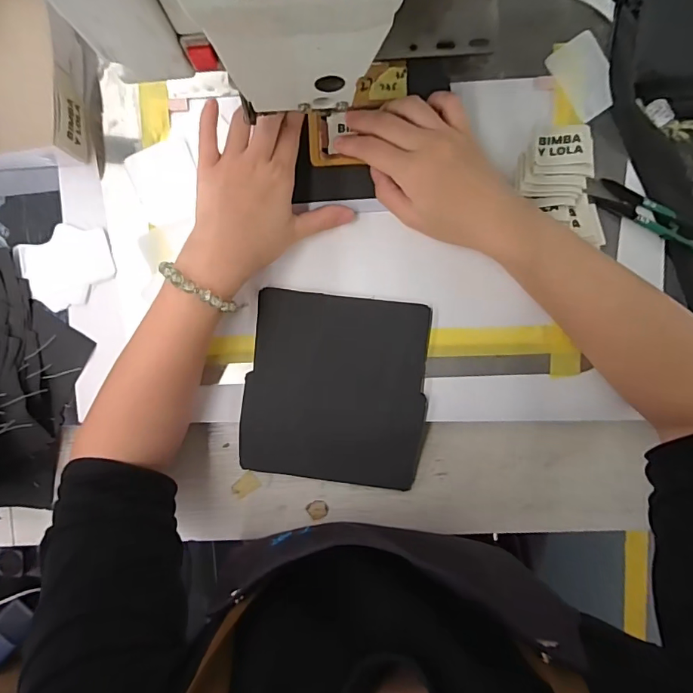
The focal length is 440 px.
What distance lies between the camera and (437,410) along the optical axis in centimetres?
38.3

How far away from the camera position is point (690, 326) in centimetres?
32.4

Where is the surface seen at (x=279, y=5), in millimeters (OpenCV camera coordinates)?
(-29, -144, 194)

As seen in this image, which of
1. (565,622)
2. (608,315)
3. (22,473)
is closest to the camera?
(565,622)

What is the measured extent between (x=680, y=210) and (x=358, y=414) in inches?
12.21

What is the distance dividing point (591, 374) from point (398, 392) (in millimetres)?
156

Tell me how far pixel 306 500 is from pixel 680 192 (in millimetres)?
406

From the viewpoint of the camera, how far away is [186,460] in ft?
1.30

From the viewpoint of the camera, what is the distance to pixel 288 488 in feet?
1.32

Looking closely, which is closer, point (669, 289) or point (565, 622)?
point (565, 622)

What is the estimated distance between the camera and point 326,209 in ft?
1.17

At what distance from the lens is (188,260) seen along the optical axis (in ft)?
1.04

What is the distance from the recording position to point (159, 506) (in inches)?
13.45

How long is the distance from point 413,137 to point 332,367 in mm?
191

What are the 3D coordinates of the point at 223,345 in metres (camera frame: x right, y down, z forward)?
(-0.107, 0.000, 0.378)

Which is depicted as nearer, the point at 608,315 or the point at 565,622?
the point at 565,622

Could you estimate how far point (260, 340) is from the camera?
0.38 meters

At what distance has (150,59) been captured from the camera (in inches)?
9.17

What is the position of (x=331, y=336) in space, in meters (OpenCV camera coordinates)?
(-0.014, -0.008, 0.389)

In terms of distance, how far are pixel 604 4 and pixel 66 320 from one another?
51.1cm

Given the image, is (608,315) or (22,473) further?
(22,473)

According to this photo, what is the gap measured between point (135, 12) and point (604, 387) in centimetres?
39.0

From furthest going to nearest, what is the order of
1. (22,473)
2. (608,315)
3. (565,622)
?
(22,473), (608,315), (565,622)
